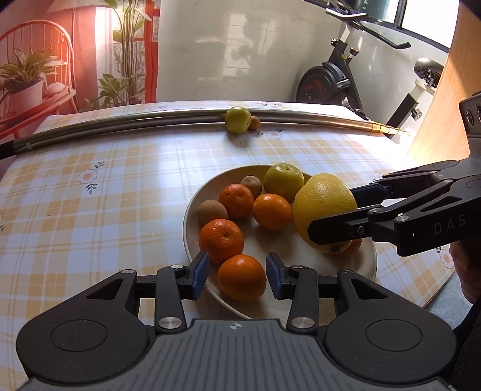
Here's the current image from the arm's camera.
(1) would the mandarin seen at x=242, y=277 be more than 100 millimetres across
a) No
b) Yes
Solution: a) No
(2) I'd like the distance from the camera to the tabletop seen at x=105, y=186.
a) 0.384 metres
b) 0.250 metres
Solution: b) 0.250 metres
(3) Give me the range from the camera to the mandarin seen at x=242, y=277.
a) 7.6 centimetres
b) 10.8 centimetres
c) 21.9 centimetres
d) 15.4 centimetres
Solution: d) 15.4 centimetres
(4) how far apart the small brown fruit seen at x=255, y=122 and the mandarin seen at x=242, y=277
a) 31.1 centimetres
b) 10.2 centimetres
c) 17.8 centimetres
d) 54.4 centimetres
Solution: a) 31.1 centimetres
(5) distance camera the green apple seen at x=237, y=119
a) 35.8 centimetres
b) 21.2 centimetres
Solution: a) 35.8 centimetres
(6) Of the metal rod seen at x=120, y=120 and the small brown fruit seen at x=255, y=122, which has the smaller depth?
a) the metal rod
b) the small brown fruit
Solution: a) the metal rod
